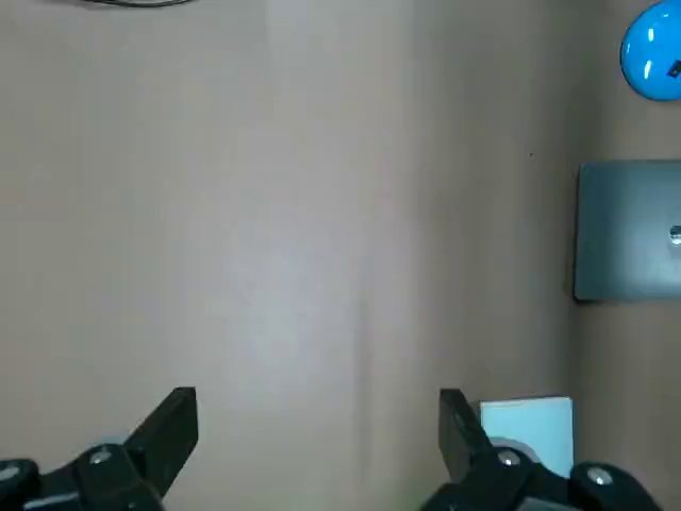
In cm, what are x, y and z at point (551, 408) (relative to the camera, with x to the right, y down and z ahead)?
(33.8, 23.7, 66.2)

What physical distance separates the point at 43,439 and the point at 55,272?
0.957 ft

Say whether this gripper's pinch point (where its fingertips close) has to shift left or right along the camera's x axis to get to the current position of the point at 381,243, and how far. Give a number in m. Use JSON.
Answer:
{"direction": "right", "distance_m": 0.070}

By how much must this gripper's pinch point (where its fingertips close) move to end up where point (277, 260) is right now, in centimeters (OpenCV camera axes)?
(-9.6, -5.2, 50.6)

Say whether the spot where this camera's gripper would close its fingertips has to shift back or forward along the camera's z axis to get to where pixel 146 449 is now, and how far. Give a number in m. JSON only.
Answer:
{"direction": "back", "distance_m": 0.049}

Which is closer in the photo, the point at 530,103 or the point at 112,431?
the point at 530,103

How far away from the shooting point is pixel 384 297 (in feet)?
2.17

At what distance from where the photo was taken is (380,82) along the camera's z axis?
2.065 feet

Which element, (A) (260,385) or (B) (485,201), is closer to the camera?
(B) (485,201)

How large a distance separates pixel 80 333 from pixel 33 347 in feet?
0.28

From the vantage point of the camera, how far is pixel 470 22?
0.62 meters

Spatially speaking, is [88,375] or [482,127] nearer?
[482,127]

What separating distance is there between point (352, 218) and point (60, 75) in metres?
0.51

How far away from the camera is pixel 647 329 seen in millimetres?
654

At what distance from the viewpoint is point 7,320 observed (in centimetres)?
69.0

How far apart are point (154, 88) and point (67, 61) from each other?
0.468 feet

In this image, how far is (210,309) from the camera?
2.214 feet

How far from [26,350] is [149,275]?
25.6cm

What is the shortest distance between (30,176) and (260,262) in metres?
0.40

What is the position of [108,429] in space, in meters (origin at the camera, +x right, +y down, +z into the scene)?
(-0.401, 0.288, 0.700)

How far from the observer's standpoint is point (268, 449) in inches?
27.31

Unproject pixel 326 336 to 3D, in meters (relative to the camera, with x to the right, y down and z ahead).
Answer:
(-0.026, 0.123, 0.672)

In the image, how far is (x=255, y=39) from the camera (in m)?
0.63

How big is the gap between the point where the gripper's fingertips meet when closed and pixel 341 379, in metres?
0.54

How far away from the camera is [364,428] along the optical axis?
685 mm
